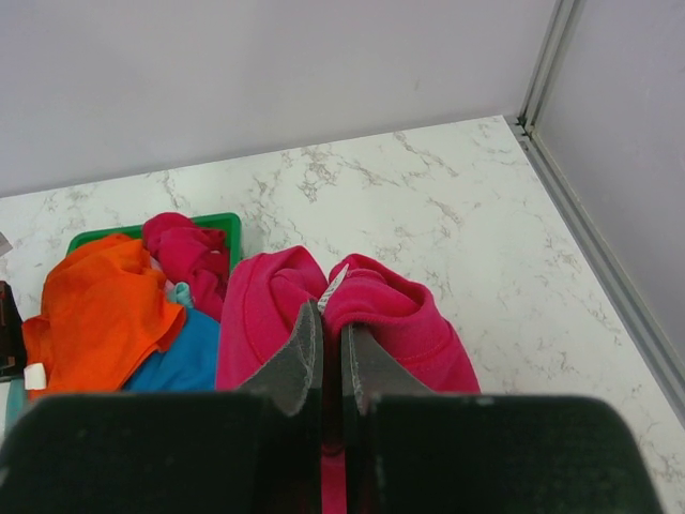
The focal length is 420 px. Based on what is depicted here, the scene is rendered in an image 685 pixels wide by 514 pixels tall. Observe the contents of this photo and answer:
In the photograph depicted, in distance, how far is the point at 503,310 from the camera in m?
0.55

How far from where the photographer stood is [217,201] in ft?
2.29

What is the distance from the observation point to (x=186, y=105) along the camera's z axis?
2.182 ft

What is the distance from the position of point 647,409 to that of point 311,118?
623mm

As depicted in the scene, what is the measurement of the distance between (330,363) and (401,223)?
0.53 meters

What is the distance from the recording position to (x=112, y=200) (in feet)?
2.37

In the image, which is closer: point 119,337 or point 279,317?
point 279,317

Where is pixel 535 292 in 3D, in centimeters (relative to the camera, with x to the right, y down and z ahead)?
(26.0, 4.7, 55.6)

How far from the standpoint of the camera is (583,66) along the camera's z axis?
0.61 meters

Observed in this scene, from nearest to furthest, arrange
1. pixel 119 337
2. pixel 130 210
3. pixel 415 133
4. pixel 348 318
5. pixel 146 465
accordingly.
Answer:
pixel 146 465 < pixel 348 318 < pixel 119 337 < pixel 130 210 < pixel 415 133

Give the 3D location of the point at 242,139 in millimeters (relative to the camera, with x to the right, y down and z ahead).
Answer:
(-172, -208, 734)

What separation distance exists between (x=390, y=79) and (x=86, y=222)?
1.839ft

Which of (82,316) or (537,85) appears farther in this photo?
(537,85)

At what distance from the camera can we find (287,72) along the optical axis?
0.65 metres

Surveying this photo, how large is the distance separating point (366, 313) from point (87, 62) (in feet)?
2.16

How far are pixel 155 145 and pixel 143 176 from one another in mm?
68

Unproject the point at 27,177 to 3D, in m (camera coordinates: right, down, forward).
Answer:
(-0.552, -0.142, 0.729)

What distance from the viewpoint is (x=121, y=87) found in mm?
624

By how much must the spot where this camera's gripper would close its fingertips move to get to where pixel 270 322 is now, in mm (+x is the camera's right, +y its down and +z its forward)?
(-24, 3, 7)

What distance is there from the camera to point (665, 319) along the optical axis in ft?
1.77

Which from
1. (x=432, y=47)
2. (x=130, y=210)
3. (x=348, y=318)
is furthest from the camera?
(x=130, y=210)

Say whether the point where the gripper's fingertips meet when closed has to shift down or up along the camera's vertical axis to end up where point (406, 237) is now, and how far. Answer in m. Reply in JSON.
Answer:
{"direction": "up", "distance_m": 0.052}

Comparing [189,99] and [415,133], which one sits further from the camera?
[415,133]

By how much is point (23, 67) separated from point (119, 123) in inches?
5.31

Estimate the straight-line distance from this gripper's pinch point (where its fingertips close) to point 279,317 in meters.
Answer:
0.02

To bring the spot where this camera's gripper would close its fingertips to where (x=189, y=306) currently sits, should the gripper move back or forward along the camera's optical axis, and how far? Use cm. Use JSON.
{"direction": "forward", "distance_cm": 31.5}

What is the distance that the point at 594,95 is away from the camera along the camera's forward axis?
60.5 cm
